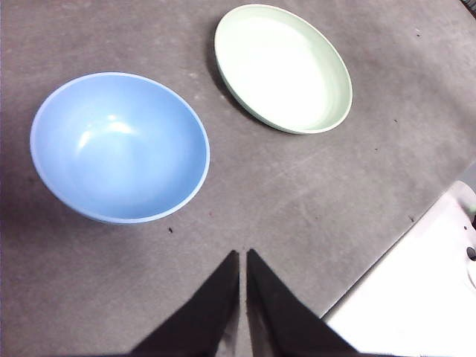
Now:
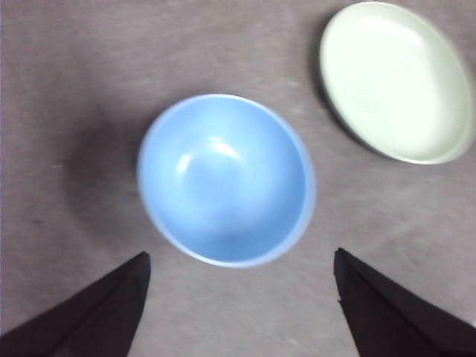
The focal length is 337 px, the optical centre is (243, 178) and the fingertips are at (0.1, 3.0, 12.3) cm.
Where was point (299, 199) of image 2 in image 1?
[200, 163]
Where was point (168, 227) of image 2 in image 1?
[67, 197]
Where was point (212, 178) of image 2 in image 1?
[111, 155]
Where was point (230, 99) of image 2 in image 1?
[124, 76]
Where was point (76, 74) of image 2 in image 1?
out of view
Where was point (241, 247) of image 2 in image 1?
[145, 210]
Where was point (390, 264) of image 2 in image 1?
[294, 222]
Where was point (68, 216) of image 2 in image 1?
out of view
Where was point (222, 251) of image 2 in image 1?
[124, 213]
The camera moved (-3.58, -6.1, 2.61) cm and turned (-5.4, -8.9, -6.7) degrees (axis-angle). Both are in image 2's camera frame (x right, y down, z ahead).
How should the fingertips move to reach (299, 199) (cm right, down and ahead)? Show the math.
In image 1: (200, 163)
Lens distortion: small
Without the rotation = (200, 163) rotated by (5.4, 8.9, 6.7) degrees = (256, 129)
Parallax in y = 129 − 199 = -70 px
Pixels from centre = 129 − 178 = -49 px
Depth = (focal length × move down − pixels from centre × move ahead) / parallax = (337 × (-6.1) − (-49) × 2.61) / (-70) = (-2055.7 − (-127.89)) / (-70) = -1927.81 / (-70) = 27.5 cm
Right of the camera = (x − centre x) × depth / focal length = (299 − 243) × 27.5 / 337 = 4.6 cm
Down from the camera = (y − centre y) × depth / focal length = (199 − 178) × 27.5 / 337 = 1.7 cm
Offset = (right, down, depth) − fingertips = (4.6, 1.7, 27.5) − (0.1, 3.0, 12.3) = (4.5, -1.3, 15.2) cm
Would closing now pinch that exact spot? no
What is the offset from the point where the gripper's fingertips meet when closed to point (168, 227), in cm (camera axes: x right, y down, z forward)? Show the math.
In image 1: (67, 197)
Lens distortion: small
Without the rotation = (67, 197) rotated by (5.4, 8.9, 6.7) degrees = (130, 149)
Parallax in y = 149 − 227 = -78 px
Pixels from centre = 149 − 178 = -29 px
Depth = (focal length × move down − pixels from centre × move ahead) / parallax = (337 × (-6.1) − (-29) × 2.61) / (-78) = (-2055.7 − (-75.69)) / (-78) = -1980.01 / (-78) = 25.4 cm
Right of the camera = (x − centre x) × depth / focal length = (168 − 243) × 25.4 / 337 = -5.7 cm
Down from the camera = (y − centre y) × depth / focal length = (227 − 178) × 25.4 / 337 = 3.7 cm
Offset = (right, down, depth) − fingertips = (-5.7, 3.7, 25.4) − (0.1, 3.0, 12.3) = (-5.8, 0.7, 13.1) cm
Would closing now pinch that exact spot? no
